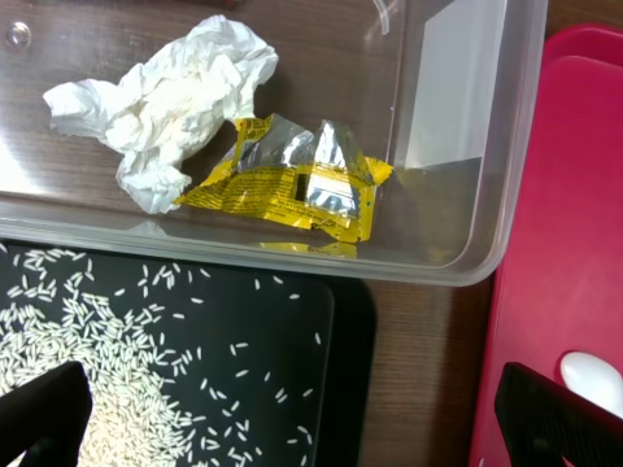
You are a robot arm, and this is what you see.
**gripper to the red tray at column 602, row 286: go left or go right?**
Right

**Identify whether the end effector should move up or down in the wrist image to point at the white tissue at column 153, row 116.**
Up

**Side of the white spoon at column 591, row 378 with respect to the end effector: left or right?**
Right

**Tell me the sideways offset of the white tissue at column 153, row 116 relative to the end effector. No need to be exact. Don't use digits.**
Sixty-five millimetres left

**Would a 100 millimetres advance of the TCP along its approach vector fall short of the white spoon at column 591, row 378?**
Yep

